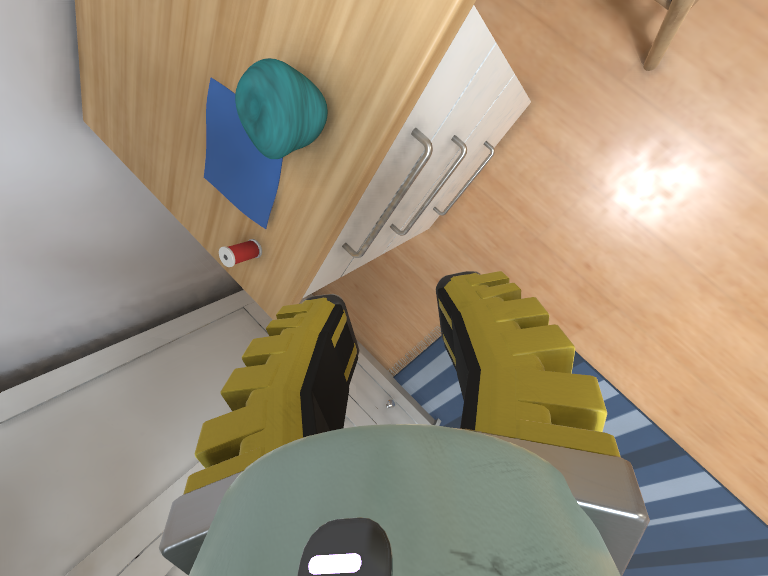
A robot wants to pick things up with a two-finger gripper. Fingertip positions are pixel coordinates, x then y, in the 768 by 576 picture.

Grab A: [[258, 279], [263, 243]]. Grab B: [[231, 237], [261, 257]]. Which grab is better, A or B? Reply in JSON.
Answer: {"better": "B", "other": "slips"}

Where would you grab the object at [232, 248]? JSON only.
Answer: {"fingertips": [[239, 234], [252, 267]]}

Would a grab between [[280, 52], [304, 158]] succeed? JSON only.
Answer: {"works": true}

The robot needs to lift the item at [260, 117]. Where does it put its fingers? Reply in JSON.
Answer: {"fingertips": [[283, 54], [285, 163]]}

